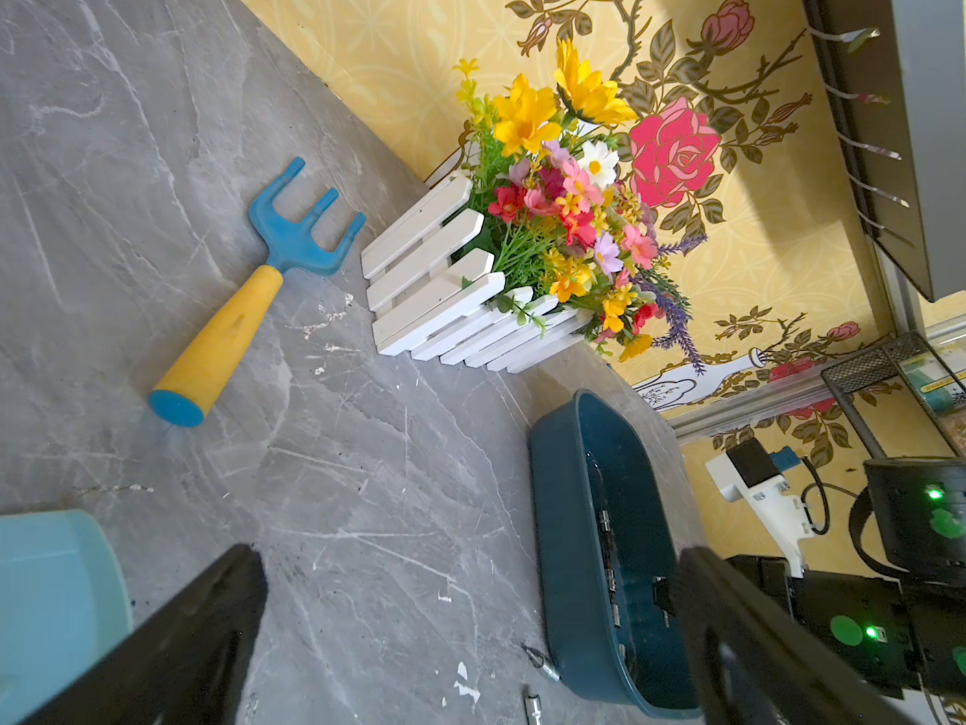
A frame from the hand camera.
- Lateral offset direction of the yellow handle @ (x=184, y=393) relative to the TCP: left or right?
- I'm going with left.
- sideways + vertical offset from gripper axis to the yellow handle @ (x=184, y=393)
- It's 12.7 cm left and 2.8 cm down in the gripper's frame.
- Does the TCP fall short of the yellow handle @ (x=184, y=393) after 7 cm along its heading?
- yes
